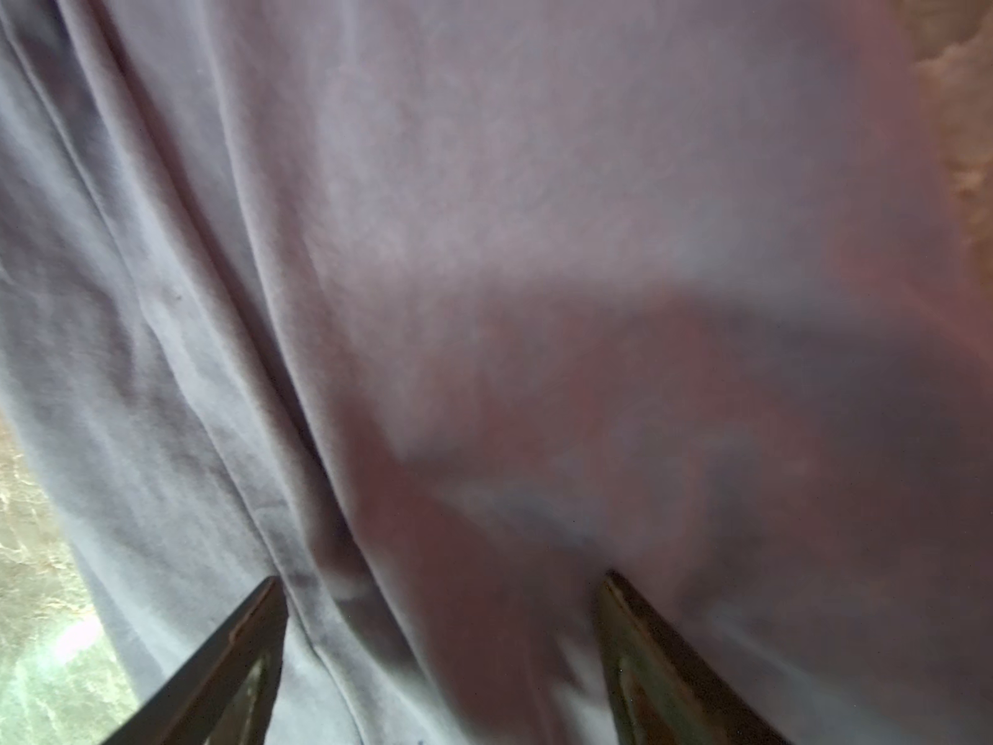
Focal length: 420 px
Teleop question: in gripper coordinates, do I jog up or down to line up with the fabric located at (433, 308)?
up
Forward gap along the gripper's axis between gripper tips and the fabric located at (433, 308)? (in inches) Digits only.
0.9
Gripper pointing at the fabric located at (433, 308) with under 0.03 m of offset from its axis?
no
